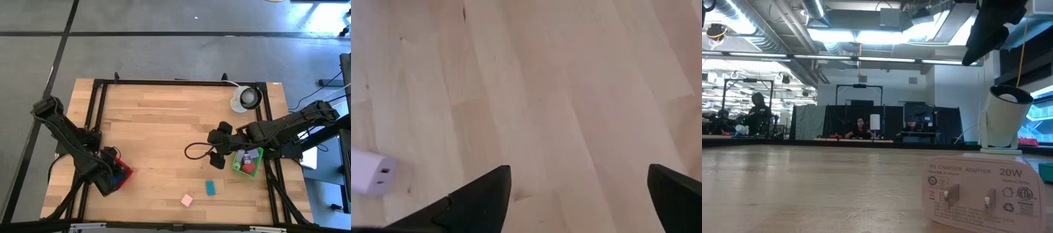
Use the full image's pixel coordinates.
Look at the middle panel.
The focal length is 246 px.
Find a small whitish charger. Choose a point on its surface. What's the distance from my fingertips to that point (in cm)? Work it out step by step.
Where the fingertips would meet: pixel (583, 176), depth ≈ 10.9 cm
Small whitish charger: pixel (361, 172), depth ≈ 25.1 cm
Ahead = object depth − fingertip depth = 25.1 − 10.9 = 14.2 cm
Right of the fingertips ≈ -21.6 cm
Down from the fingertips ≈ 2.1 cm
Total distance = √(ahead² + right² + down²) = √(14.2² + (-21.6)² + 2.1²) = 25.9 cm
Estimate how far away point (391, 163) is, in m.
0.273
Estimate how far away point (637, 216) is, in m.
0.258
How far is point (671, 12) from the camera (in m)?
0.314
